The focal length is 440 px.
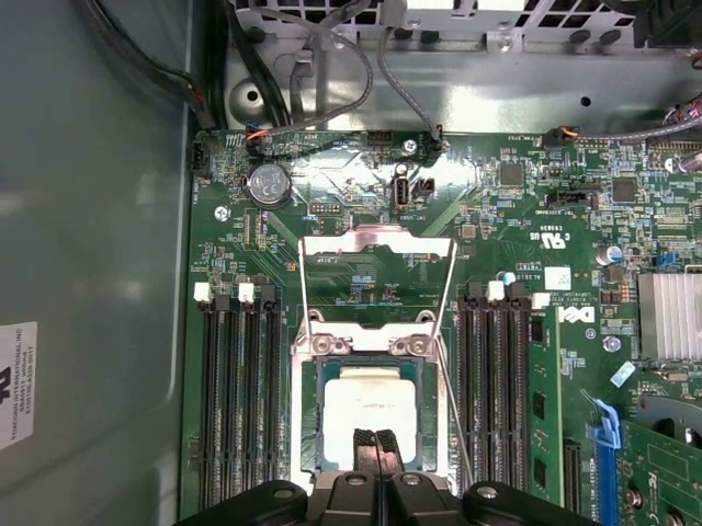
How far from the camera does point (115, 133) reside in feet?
0.50

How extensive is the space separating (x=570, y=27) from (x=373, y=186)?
14.2 centimetres

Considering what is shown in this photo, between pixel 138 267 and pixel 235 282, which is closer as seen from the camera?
pixel 138 267

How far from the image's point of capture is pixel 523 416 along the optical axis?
20.7 cm

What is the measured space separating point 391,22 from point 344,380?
15.3 cm

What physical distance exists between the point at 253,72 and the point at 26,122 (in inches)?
5.83

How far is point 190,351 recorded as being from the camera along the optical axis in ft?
0.69

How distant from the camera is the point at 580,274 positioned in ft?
0.71

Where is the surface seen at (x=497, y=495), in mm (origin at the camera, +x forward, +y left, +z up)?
(97, -33, -52)

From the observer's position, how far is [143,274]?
6.92 inches

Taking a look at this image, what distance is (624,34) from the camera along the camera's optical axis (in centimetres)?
23.7

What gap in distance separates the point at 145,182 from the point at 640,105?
25.9cm

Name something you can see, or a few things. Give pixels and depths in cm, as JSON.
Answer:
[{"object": "cpu cover", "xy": [378, 235], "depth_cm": 16.3}]

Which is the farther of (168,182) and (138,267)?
(168,182)

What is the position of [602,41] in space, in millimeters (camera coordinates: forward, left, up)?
(241, -141, 128)

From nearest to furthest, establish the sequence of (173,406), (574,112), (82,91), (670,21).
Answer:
(82,91) → (670,21) → (173,406) → (574,112)

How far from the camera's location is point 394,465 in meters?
0.13

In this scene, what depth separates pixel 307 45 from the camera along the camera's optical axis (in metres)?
0.24
